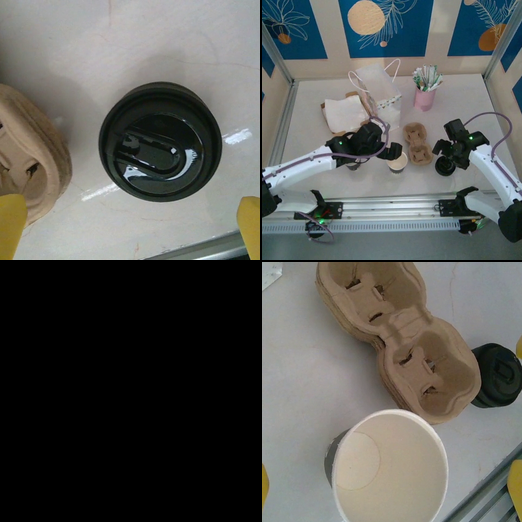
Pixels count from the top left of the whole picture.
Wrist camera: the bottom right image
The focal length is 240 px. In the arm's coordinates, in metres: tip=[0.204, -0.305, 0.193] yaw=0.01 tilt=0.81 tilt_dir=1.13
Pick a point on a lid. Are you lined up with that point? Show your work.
Lid: pixel (498, 376)
Where the gripper would land if lowered straight down: (316, 458)
Error right in the image ≈ 0.219 m
Error up in the image ≈ 0.101 m
Image right, in the arm's axes = (cos(yaw), sin(yaw)) = (cos(0.01), sin(0.01)) = (1.000, 0.010)
Image up, in the arm's axes = (-sin(yaw), cos(yaw)) = (-0.010, 1.000)
Move = error right × image right + error up × image up = 0.219 × (1.000, 0.010) + 0.101 × (-0.010, 1.000) = (0.218, 0.103) m
Target = tip + move = (0.204, -0.305) + (0.218, 0.103) = (0.422, -0.202) m
Length of the move = √(0.218² + 0.103²) = 0.241 m
Lined up (within 0.02 m)? 0.241 ≥ 0.02, so no
